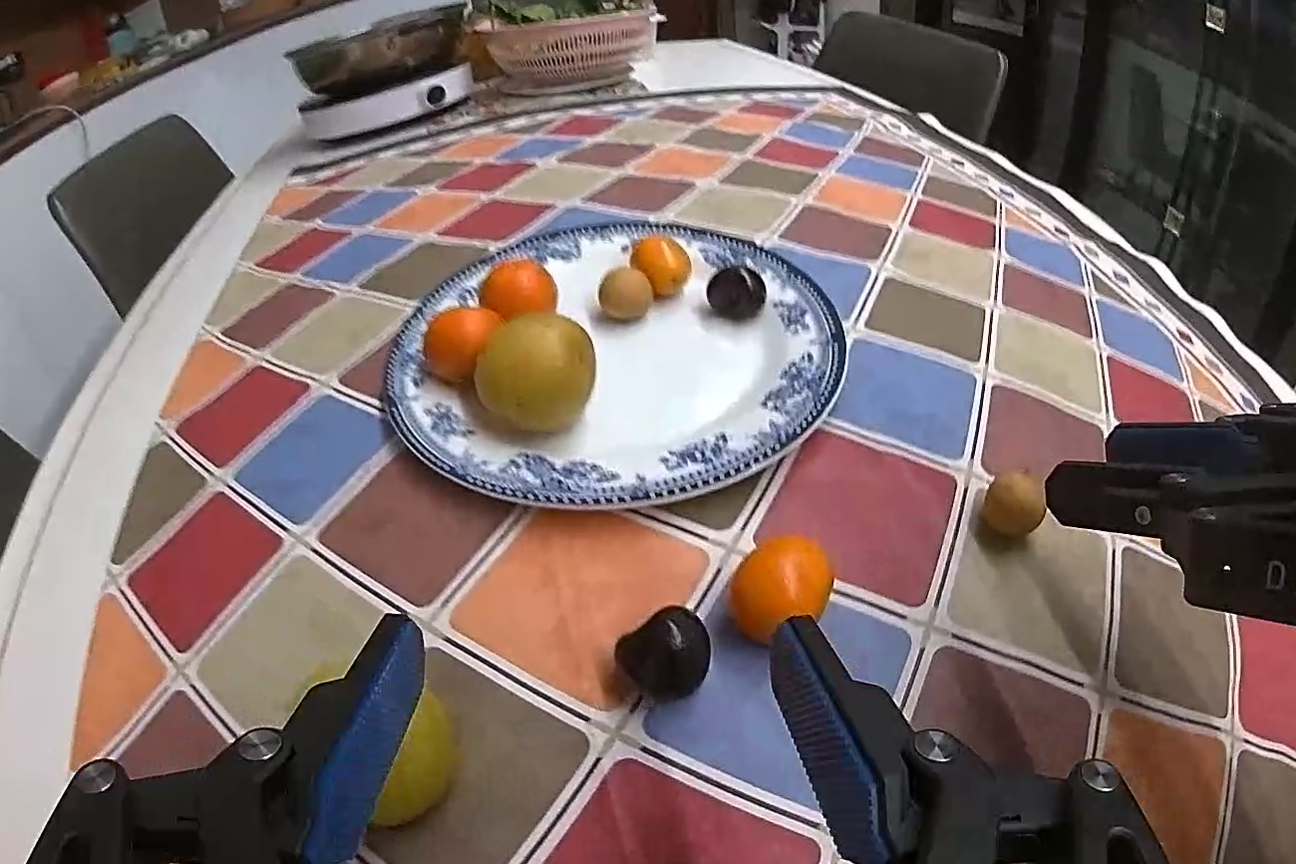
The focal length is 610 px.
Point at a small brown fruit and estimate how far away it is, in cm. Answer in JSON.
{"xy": [1012, 502], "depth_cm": 18.5}
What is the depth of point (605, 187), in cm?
44.3
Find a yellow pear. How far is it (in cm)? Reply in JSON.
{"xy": [533, 372], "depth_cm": 22.7}
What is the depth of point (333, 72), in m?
0.62
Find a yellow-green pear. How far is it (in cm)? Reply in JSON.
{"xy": [420, 770], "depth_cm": 14.3}
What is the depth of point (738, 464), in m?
0.22
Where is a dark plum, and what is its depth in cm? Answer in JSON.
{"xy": [735, 289], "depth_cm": 28.5}
